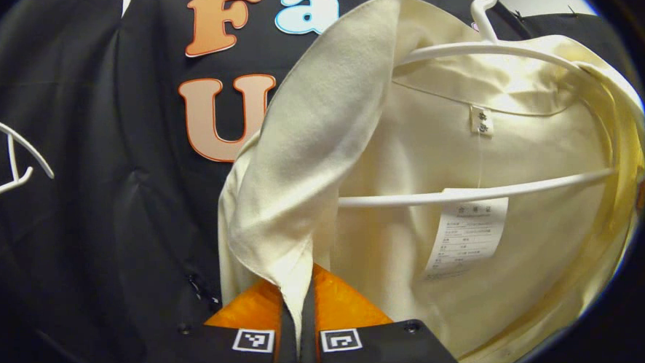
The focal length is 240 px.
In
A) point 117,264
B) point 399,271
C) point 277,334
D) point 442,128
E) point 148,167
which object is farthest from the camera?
point 148,167

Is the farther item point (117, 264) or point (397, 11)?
point (117, 264)

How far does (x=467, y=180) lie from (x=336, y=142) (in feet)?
0.307

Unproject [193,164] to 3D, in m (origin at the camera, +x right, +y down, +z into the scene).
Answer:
(-0.489, -0.066, 0.784)

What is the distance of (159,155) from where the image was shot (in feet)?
2.491

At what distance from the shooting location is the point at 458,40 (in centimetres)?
10.1

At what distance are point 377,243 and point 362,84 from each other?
0.356 ft

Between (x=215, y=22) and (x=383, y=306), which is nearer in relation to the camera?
(x=383, y=306)

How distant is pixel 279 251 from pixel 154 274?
3.295 feet

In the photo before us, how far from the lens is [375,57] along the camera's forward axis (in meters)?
0.080

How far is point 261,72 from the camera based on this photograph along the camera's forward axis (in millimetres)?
658

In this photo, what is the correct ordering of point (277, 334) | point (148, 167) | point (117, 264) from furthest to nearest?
1. point (148, 167)
2. point (117, 264)
3. point (277, 334)

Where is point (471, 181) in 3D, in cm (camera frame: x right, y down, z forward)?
(9.2, 0.3, 12.2)

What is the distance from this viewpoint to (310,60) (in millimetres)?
79

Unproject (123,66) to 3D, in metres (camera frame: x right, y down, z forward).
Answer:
(-0.789, -0.502, 0.557)

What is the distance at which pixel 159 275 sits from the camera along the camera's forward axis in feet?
2.407

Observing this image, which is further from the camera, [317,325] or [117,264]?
[117,264]

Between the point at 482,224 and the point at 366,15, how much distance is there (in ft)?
0.482

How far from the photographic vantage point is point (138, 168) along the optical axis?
70.0 cm

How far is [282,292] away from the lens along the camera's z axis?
9.0cm

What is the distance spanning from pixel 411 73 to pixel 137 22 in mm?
1147

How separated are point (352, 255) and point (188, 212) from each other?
0.956 metres

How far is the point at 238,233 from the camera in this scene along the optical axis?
3.50 inches
